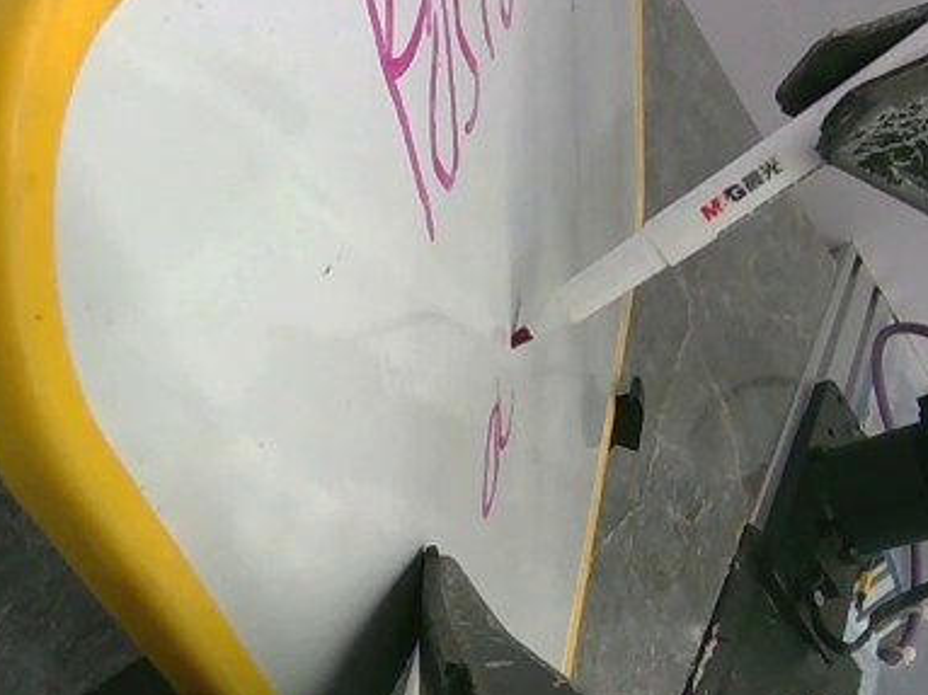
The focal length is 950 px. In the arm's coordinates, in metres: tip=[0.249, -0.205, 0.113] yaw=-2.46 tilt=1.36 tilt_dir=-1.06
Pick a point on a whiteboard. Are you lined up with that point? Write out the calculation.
Whiteboard: at (352, 119)
Going straight down, the gripper lands at: (334, 584)
Gap right in the picture ≈ -0.036 m
Gap up in the picture ≈ 0.035 m
Picture right, in the arm's axes = (cos(yaw), sin(yaw)) = (cos(-2.46), sin(-2.46)) = (-0.777, -0.630)
Picture up, in the arm's axes = (-sin(yaw), cos(yaw)) = (0.630, -0.777)
Move = gap right · picture right + gap up · picture up = -0.036 · (-0.777, -0.630) + 0.035 · (0.630, -0.777) = (0.050, -0.005) m
Target = tip + move = (0.249, -0.205) + (0.050, -0.005) = (0.299, -0.210) m
Length of the move = √(0.050² + (-0.005)²) = 0.050 m
Lined up (within 0.02 m)? 0.050 ≥ 0.02, so no
